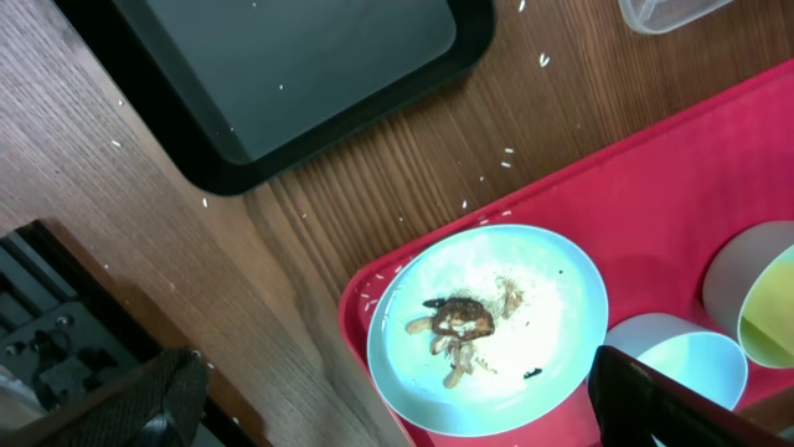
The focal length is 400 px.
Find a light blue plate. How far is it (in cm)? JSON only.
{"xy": [473, 410], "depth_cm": 33.4}
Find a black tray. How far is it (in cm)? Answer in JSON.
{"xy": [227, 160], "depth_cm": 25.1}
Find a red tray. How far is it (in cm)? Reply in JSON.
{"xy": [654, 200], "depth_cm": 30.3}
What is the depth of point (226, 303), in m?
0.288
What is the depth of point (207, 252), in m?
0.274
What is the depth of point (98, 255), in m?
0.265
